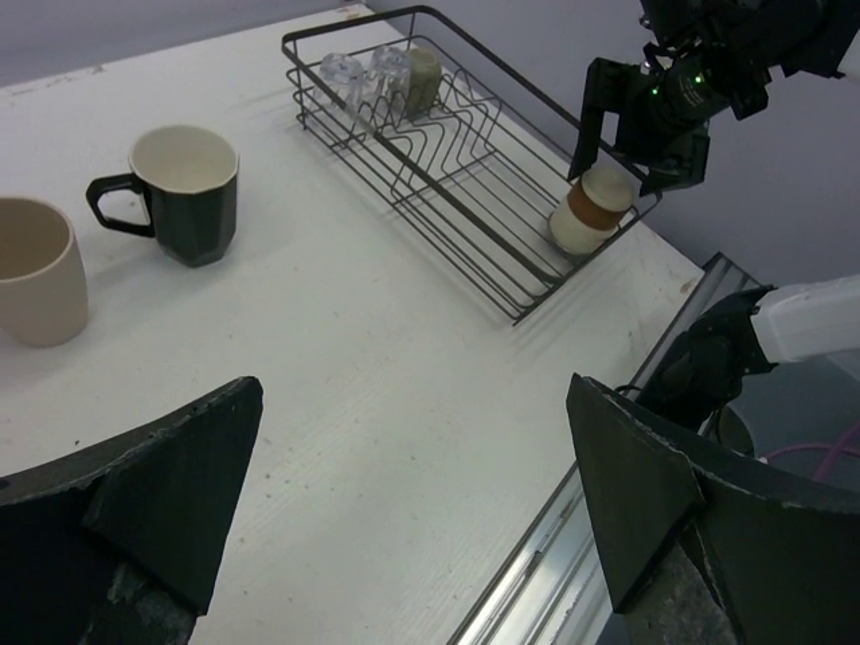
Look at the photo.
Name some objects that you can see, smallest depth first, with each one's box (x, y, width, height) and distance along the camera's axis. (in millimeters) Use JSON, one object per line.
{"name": "beige cup", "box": [0, 196, 89, 151], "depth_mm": 356}
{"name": "dark green mug", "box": [86, 125, 153, 142], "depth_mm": 445}
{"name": "clear glass", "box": [314, 52, 52, 58], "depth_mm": 584}
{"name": "clear glass", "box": [367, 46, 44, 74], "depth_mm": 622}
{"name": "black wire dish rack", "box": [282, 7, 379, 317], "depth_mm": 705}

